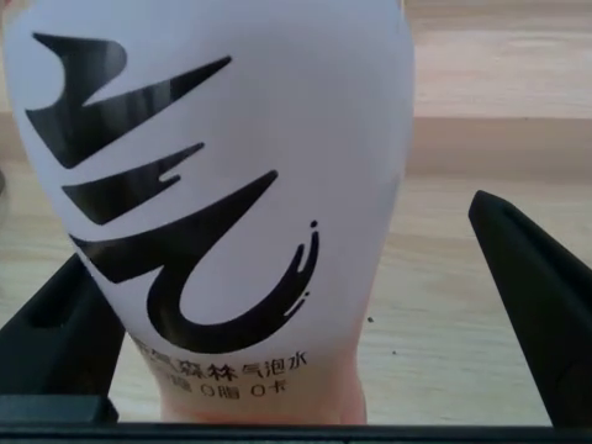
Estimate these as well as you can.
**In terms of distance from the camera, does pixel <27, 334> exceed pixel <586, 207>? Format: JSON**
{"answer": false}

**the depth at pixel <456, 233> in centimetres? Roughly is fine. Format: JSON**
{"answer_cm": 28}

**How far off is pixel <587, 400> from whoever took this picture in centimetres? Roughly is fine. Format: JSON**
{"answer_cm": 7}

**How far away from the viewer does pixel <485, 127> sit in centimetres? Roughly is fine. Format: JSON**
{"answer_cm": 42}

